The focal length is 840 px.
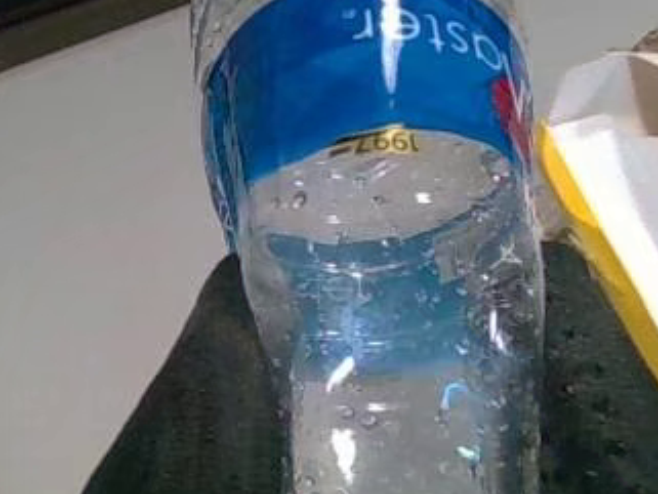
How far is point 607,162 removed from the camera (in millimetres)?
245

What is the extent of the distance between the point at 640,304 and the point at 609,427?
167 mm

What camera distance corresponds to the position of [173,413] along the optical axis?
0.226 ft

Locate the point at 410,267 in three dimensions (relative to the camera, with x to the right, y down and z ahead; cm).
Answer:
(0.8, 0.2, 7.7)

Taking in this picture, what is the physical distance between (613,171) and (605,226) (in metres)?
0.024

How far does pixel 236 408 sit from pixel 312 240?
1.9cm

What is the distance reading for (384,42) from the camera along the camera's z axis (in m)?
0.087

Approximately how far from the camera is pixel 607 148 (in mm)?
248

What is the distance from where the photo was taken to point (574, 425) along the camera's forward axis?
0.067 meters

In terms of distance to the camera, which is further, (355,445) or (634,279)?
(634,279)

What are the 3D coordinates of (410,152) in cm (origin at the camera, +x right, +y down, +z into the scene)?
(0.8, -0.9, 8.1)

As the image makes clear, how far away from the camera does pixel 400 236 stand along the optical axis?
0.078m

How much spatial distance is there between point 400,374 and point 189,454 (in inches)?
0.78

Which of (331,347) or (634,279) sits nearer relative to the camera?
(331,347)

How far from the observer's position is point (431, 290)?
7.6 centimetres

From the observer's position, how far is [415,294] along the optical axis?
0.076 metres

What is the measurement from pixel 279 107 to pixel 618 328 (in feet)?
0.130

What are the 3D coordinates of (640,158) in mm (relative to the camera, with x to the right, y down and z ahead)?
(92, -26, 245)

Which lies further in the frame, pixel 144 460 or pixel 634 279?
pixel 634 279

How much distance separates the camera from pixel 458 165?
8.2 centimetres

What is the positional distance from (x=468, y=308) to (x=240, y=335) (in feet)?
0.070
